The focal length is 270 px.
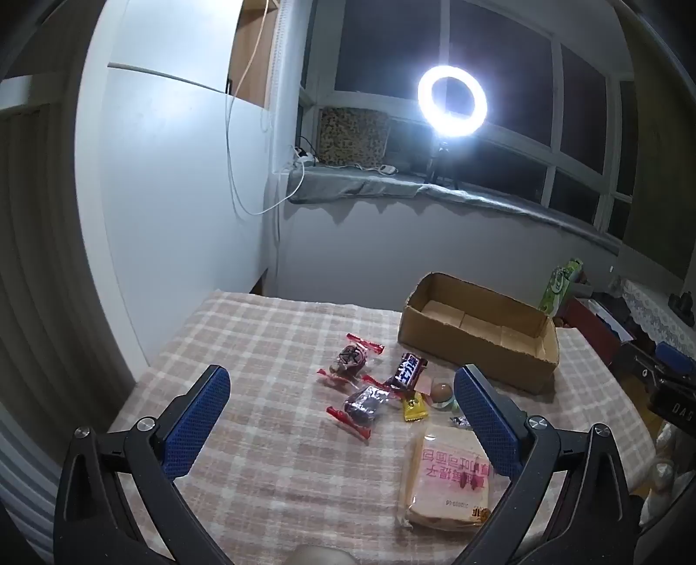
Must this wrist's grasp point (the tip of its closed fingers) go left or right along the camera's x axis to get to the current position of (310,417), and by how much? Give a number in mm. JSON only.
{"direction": "left", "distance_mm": 36}

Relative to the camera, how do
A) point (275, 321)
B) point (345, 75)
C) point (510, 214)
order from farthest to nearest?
point (345, 75) > point (510, 214) > point (275, 321)

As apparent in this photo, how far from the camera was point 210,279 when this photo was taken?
0.494m

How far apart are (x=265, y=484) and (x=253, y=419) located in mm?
81

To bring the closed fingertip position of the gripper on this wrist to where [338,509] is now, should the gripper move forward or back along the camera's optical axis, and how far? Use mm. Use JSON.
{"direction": "forward", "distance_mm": 48}

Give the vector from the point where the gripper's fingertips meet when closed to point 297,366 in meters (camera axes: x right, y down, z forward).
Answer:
(-0.061, 0.068, 0.214)

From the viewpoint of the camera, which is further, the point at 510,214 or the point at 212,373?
the point at 510,214

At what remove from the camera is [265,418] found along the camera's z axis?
26.2 centimetres

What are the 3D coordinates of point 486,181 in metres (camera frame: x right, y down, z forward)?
(0.894, -0.671, 1.403)

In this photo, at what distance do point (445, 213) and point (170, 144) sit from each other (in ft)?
2.523

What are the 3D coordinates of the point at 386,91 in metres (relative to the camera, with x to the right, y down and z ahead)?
(0.248, -1.115, 1.198)

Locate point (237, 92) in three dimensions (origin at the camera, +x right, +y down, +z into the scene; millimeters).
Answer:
(-321, -597, 606)

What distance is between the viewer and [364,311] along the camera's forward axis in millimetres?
475

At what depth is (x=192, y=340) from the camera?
0.356m

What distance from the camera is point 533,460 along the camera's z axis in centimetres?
4.5

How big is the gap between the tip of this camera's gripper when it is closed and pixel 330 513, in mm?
169

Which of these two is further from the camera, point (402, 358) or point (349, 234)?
point (349, 234)

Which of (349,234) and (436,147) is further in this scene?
(436,147)

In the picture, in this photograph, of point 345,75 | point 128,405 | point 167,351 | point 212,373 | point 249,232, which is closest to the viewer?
point 212,373

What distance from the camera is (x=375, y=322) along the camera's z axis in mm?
452

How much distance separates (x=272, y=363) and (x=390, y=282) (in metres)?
0.634

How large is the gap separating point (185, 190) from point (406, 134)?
4.257 ft

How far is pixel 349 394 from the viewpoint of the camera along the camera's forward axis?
0.312 metres

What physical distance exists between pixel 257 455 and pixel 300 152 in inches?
43.72

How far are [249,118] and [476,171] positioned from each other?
1388 mm

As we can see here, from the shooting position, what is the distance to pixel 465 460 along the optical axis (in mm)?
193

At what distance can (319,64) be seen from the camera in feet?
3.622
